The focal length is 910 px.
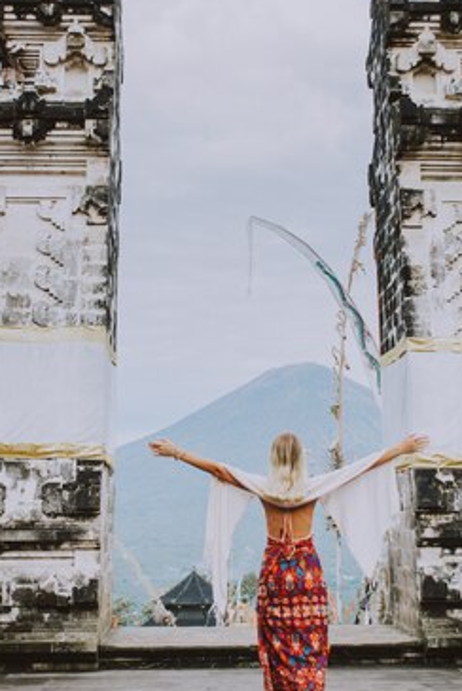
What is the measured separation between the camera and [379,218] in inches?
375

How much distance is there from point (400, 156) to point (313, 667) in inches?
210

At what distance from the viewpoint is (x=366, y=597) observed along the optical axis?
43.6 ft

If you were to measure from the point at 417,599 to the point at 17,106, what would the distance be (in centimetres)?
585

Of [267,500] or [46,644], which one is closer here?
[267,500]

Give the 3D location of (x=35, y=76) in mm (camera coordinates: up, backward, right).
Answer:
(2813, -9330, -2050)

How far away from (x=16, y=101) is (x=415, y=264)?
13.7 ft

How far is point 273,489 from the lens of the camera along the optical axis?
523 centimetres

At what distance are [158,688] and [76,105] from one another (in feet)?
17.5

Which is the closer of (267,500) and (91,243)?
(267,500)

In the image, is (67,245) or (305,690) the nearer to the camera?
(305,690)

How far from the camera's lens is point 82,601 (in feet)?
25.9

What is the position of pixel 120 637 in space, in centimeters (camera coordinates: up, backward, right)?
(-261, -829, -99)

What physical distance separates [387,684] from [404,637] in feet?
3.95

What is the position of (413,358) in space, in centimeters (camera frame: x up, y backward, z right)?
(-12, -836, 168)

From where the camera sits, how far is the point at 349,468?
18.0 ft

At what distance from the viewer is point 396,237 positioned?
28.7 ft

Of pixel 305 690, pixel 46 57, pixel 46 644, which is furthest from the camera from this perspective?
pixel 46 57

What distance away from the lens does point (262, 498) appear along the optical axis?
207 inches

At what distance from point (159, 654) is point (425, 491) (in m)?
2.70

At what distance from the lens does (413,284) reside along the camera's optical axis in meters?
8.50

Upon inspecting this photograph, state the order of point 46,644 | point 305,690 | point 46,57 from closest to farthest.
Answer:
point 305,690 < point 46,644 < point 46,57

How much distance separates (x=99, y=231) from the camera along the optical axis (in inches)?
341
